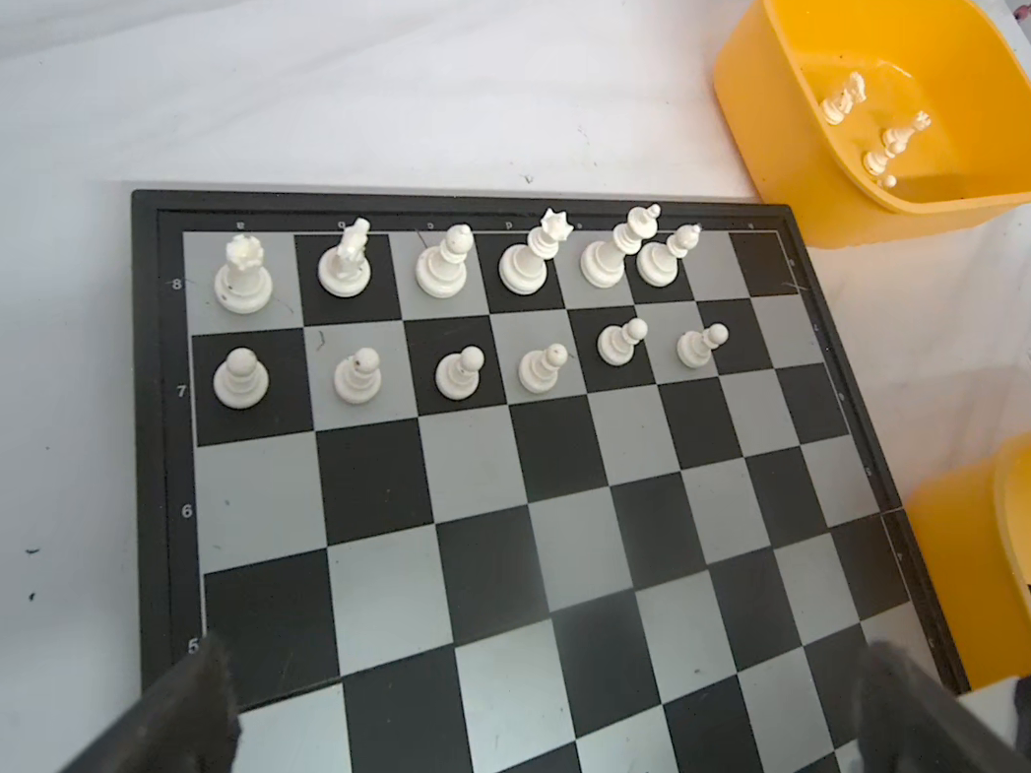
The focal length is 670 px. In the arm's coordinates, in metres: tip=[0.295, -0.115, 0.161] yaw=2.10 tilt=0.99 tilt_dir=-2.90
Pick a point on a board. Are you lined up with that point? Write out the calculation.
Board: at (547, 609)
Spot straight below the gripper: (367, 678)
Offset right in the picture ≈ 0.060 m
Offset up in the picture ≈ 0.019 m
Picture right, in the arm's axes = (cos(yaw), sin(yaw)) = (cos(2.10), sin(2.10)) = (-0.505, 0.863)
Picture up, in the arm's axes = (-sin(yaw), cos(yaw)) = (-0.863, -0.505)
Move = offset right · picture right + offset up · picture up = 0.060 · (-0.505, 0.863) + 0.019 · (-0.863, -0.505) = (-0.047, 0.042) m
Target = tip + move = (0.295, -0.115) + (-0.047, 0.042) = (0.248, -0.073) m
Length of the move = √((-0.047)² + 0.042²) = 0.063 m
Lined up (within 0.02 m)? 0.063 ≥ 0.02, so no
